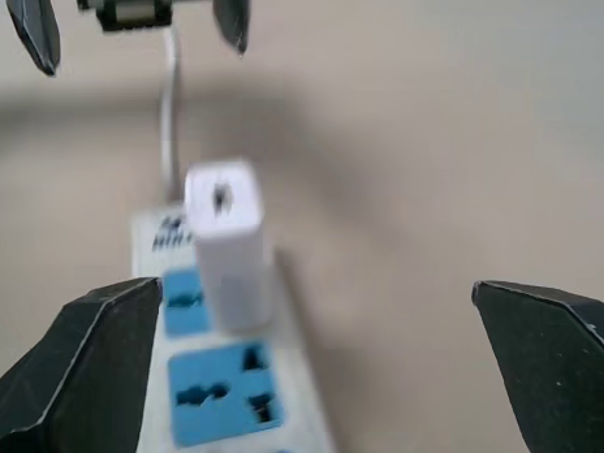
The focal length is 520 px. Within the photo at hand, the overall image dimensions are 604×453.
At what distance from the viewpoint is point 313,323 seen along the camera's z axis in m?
0.21

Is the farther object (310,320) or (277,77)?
(277,77)

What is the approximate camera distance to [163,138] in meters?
0.32

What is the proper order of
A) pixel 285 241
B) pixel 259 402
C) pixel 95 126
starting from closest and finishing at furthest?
pixel 259 402 → pixel 285 241 → pixel 95 126

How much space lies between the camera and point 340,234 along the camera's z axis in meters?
0.26

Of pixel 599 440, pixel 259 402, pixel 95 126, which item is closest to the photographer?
pixel 599 440

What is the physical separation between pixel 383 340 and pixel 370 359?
0.01 m

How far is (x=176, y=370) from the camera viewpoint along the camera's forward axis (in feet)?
0.57

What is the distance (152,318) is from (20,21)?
16.0 centimetres

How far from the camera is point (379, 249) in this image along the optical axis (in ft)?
0.82

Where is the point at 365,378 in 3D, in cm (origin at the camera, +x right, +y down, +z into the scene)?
(2.4, 5.7, 19.3)

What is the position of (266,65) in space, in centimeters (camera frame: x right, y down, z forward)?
(-2.8, -12.6, 40.5)

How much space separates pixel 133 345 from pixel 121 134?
0.896 ft

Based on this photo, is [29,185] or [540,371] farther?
[29,185]

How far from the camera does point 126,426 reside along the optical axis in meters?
0.08

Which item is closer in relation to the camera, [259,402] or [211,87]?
[259,402]

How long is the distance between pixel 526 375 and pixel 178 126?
28.7 cm

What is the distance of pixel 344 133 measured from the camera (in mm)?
331

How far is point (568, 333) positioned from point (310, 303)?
0.15 m

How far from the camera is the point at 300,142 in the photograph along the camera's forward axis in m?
0.32

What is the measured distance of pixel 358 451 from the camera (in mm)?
172

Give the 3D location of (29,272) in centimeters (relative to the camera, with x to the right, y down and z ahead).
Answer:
(-12.9, 2.2, 23.6)

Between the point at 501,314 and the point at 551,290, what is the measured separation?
0.035ft
